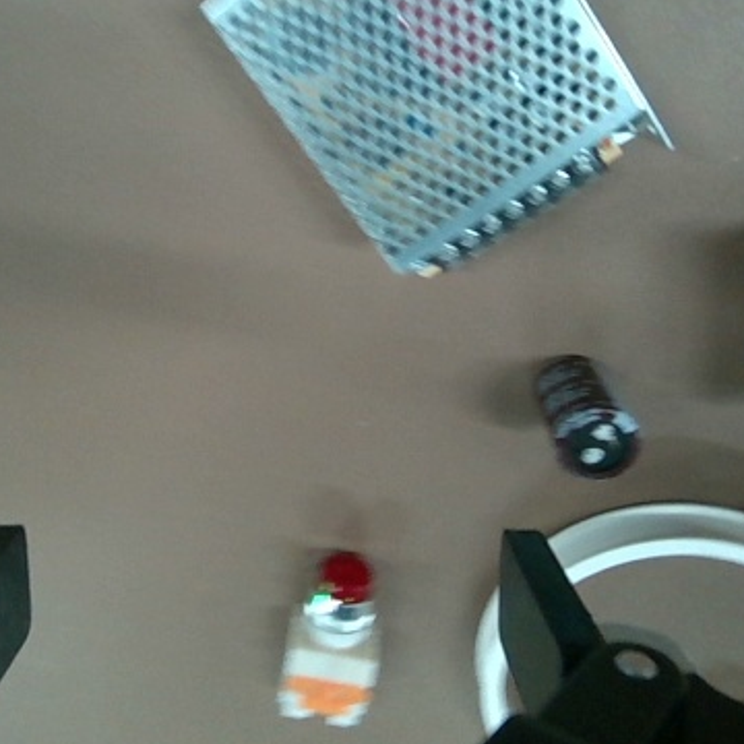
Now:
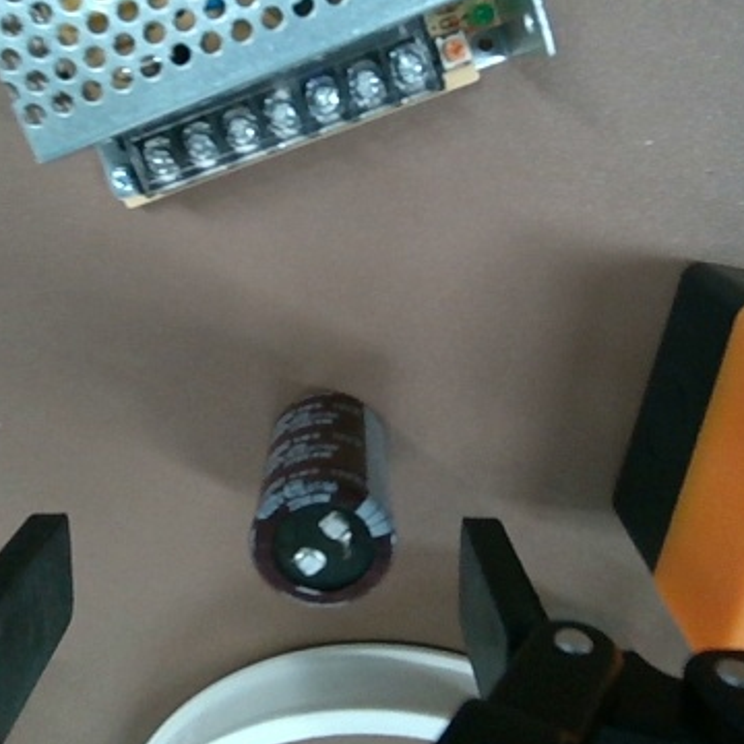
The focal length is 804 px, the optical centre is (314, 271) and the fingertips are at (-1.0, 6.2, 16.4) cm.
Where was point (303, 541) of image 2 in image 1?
[584, 445]
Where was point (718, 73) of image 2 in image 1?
out of view
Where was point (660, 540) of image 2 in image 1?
out of view
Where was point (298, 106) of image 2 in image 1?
[524, 202]
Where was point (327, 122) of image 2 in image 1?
[541, 205]
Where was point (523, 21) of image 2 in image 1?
[649, 130]
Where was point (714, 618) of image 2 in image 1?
out of view
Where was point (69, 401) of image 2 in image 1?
[407, 400]
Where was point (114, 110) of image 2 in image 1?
[435, 237]
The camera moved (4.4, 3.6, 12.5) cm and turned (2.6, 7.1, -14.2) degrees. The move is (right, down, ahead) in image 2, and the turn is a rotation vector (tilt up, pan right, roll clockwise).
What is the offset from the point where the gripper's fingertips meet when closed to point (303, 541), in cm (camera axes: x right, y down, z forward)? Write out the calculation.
Match in image 1: (584, 445)
Lens distortion: small
Without the rotation = (584, 445) rotated by (-2.6, -7.1, 14.2) degrees = (427, 526)
Disparity in x = 427 − 303 = 124 px
Pixels from centre = 427 − 314 = 113 px
Depth = (focal length × move right − pixels from centre × move ahead) / disparity = (804 × 4.4 − 113 × 12.5) / 124 = (3537.6 − 1412.5) / 124 = 2125.1 / 124 = 17.1 cm
Right of the camera = (x − centre x) × depth / focal length = (303 − 314) × 17.1 / 804 = -0.2 cm
Down from the camera = (y − centre y) × depth / focal length = (541 − 271) × 17.1 / 804 = 5.7 cm
Offset = (right, down, depth) − fingertips = (-0.2, 5.7, 17.1) − (-1.0, 6.2, 16.4) = (0.8, -0.5, 0.7) cm
Between the fingers? maybe
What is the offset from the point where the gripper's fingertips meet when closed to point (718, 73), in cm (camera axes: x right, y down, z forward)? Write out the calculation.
Match in image 1: out of view, so can't triangulate
Depth ≈ 17.8 cm
Right of the camera = (x − centre x) × depth / focal length = (718 − 314) × 17.8 / 804 = 8.9 cm
Down from the camera = (y − centre y) × depth / focal length = (73 − 271) × 17.8 / 804 = -4.4 cm
Offset = (right, down, depth) − fingertips = (8.9, -4.4, 17.8) − (-1.0, 6.2, 16.4) = (9.9, -10.6, 1.4) cm
Between the fingers? no
